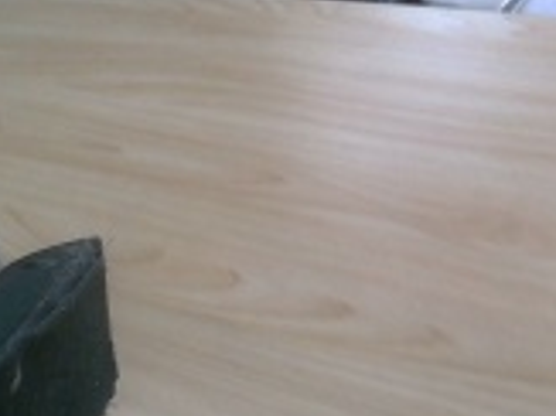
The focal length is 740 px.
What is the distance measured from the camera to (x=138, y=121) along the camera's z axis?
0.410 meters

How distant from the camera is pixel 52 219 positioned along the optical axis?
35.1 centimetres

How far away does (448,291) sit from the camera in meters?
0.263

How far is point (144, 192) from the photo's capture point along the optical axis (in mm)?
352

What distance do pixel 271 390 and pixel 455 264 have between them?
0.085m

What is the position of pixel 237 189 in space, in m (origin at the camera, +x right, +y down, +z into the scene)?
(-0.018, -0.008, 0.339)

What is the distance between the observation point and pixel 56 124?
426mm

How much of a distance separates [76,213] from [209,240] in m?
0.074

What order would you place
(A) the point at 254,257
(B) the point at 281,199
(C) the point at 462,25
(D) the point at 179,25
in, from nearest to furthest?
(A) the point at 254,257 → (B) the point at 281,199 → (C) the point at 462,25 → (D) the point at 179,25

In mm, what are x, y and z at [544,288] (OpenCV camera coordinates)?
(94, 28, 255)

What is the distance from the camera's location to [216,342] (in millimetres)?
266

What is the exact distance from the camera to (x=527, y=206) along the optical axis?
29.2 centimetres

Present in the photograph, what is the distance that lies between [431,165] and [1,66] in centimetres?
31.6

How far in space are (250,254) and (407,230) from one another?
0.210ft

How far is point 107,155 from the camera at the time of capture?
0.388 m

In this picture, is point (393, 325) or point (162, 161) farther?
point (162, 161)

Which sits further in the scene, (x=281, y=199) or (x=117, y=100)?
(x=117, y=100)

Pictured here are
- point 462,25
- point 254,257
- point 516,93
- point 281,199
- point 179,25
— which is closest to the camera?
point 254,257

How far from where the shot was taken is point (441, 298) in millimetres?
262

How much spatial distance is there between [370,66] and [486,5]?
1.602 meters

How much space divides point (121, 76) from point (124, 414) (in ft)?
0.851

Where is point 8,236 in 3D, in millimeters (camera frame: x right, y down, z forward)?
(-122, 14, 346)
